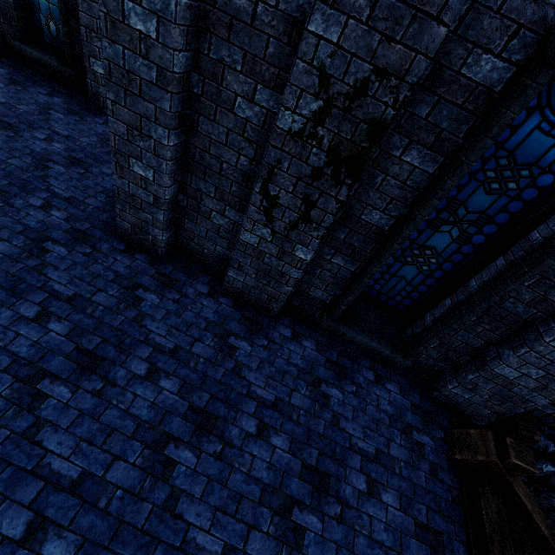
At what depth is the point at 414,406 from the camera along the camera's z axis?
435cm

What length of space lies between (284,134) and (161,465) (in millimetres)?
3551

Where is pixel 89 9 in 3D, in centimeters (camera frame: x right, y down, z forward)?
(-374, -535, 553)

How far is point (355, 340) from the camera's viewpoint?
421cm

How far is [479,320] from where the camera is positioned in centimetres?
367

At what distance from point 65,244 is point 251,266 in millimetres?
2781

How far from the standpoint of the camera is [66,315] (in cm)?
346

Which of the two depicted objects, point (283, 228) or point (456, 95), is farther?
point (283, 228)

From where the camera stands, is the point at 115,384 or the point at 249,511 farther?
the point at 115,384

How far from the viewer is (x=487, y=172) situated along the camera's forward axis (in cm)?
301

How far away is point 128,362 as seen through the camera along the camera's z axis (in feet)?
11.0

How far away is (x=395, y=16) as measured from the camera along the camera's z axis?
2002 millimetres

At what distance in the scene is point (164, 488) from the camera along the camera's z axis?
2719 millimetres

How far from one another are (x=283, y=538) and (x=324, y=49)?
14.8 feet

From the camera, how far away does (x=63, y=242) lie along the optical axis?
4.13 m

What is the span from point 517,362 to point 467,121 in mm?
3028

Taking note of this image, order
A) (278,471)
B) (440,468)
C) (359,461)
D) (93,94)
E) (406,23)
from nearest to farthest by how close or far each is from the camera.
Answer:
(406,23) → (278,471) → (359,461) → (440,468) → (93,94)

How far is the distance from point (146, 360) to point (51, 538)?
162 cm

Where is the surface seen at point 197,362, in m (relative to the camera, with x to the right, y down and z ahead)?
(-1.05, 1.11, 3.64)

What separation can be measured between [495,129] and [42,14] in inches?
377

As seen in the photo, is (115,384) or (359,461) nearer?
(115,384)

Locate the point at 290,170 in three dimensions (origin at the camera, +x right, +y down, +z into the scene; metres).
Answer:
(0.14, -1.13, 2.94)

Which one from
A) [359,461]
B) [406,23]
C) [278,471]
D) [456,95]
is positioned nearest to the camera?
[406,23]
